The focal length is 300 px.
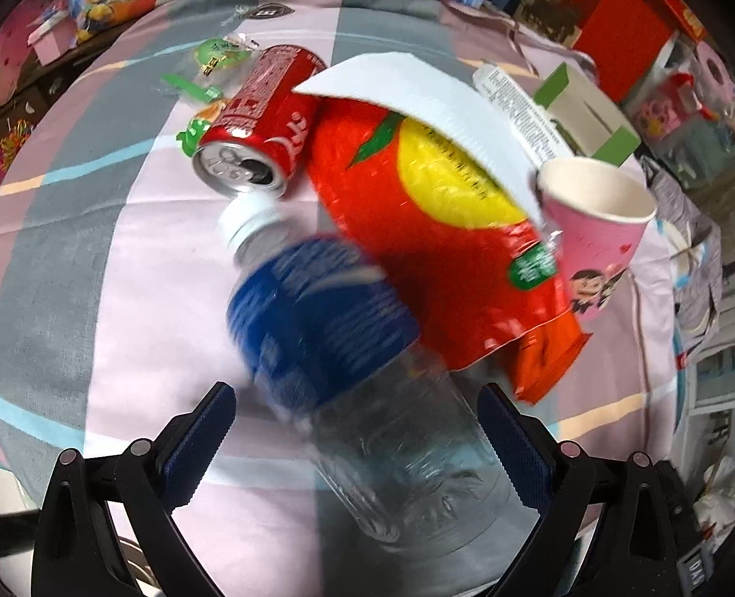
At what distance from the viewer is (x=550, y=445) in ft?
0.21

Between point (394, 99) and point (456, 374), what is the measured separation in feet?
0.46

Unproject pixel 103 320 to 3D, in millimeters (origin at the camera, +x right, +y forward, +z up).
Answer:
(-152, 122, -12)

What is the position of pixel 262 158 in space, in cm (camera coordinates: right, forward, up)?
(-4.9, 12.3, 6.6)

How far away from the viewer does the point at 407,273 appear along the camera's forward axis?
0.13 meters

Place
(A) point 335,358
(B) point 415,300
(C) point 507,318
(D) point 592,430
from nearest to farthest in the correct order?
(A) point 335,358, (C) point 507,318, (B) point 415,300, (D) point 592,430

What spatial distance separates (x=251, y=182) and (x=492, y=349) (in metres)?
0.14

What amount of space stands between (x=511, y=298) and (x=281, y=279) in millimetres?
87

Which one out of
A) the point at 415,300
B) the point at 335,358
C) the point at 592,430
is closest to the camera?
the point at 335,358

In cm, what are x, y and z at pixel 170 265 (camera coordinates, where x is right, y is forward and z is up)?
(-10.9, 13.9, 1.9)

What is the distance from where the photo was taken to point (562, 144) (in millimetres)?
159

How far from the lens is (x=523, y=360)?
0.369 ft

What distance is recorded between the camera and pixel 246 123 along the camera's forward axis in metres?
0.11

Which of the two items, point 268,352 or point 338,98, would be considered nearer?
point 268,352

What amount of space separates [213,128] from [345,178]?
0.239 ft

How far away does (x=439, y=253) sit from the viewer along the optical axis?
12.1 cm

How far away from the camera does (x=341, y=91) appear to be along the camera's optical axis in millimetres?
113

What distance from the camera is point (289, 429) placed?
12.7 centimetres

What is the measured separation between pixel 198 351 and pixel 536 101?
316mm

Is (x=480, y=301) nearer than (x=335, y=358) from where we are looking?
No

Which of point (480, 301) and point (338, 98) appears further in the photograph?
point (338, 98)

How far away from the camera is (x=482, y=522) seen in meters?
0.13

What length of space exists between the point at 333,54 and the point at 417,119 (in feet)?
0.73
